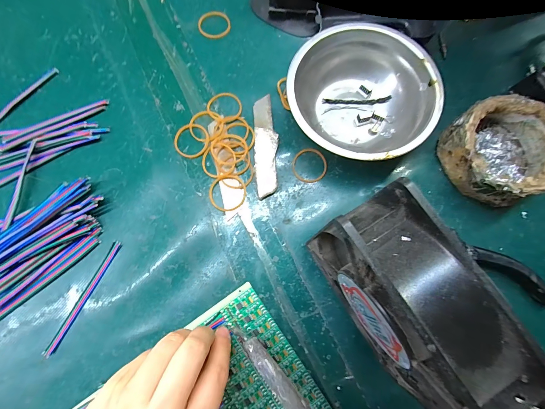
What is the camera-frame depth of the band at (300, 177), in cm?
25.0
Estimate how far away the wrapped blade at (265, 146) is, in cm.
25.3
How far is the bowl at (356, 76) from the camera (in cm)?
24.6
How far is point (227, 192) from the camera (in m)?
0.24
